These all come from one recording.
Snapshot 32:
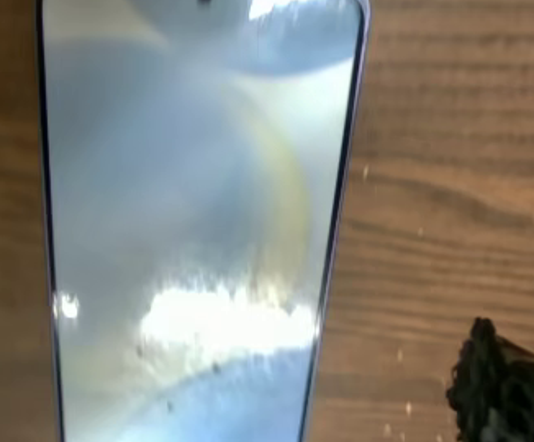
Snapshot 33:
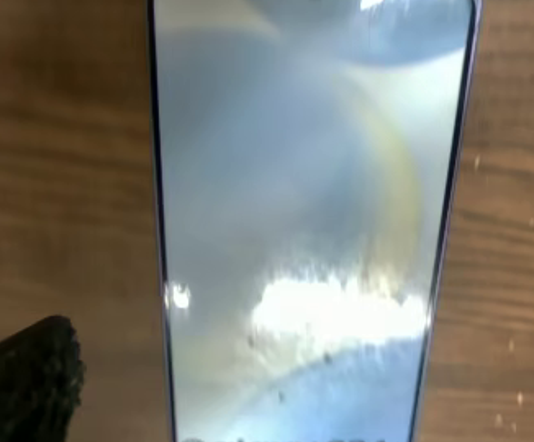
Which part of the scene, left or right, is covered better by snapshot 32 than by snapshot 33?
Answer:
right
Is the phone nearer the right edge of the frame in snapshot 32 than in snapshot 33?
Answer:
no
